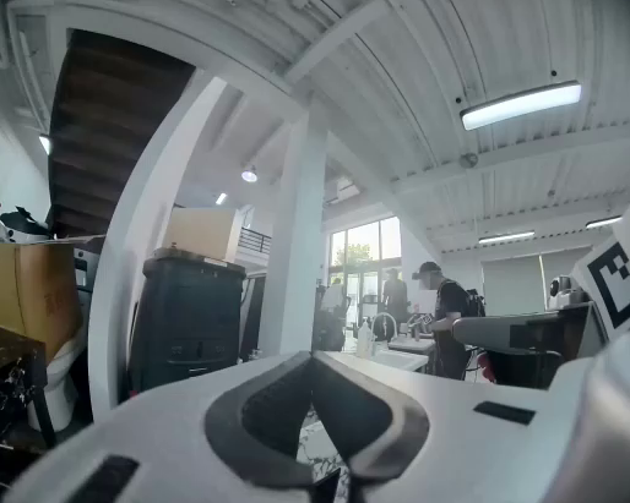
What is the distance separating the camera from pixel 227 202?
237.37 inches

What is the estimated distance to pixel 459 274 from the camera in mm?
4630

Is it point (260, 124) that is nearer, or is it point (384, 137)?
point (384, 137)

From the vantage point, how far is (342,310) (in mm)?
2153

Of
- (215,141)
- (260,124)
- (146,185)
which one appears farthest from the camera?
(215,141)

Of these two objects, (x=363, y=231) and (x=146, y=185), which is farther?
(x=363, y=231)

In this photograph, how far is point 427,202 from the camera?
2.900m

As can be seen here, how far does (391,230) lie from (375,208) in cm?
99.3

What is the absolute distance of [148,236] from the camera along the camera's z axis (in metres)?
1.236

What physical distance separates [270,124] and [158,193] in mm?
4003

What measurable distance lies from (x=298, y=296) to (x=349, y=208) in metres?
6.232

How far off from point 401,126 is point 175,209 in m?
2.885

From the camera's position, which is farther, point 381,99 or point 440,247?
point 440,247

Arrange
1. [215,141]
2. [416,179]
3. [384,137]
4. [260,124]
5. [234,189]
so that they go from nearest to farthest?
[384,137]
[416,179]
[260,124]
[215,141]
[234,189]

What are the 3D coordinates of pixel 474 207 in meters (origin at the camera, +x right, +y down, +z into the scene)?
(2.707, -0.779, 2.570)

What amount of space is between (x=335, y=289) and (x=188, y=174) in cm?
578.1

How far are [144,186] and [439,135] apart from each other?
2518 millimetres

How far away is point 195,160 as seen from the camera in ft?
16.100

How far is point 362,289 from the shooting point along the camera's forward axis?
6.322 metres

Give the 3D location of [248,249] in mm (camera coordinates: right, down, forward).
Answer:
(-2371, -101, 6342)

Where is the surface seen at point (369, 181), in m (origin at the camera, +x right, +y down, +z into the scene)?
(0.678, -0.873, 2.200)

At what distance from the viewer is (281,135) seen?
4211mm

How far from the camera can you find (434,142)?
171.3 cm
